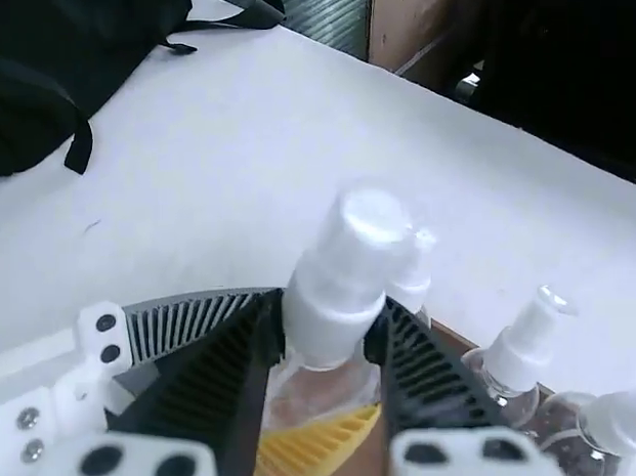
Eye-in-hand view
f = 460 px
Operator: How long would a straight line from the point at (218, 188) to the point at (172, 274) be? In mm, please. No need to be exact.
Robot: 93 millimetres
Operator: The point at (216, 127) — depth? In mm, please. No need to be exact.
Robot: 461 millimetres
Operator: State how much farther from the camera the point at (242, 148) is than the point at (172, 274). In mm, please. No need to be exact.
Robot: 87 millimetres
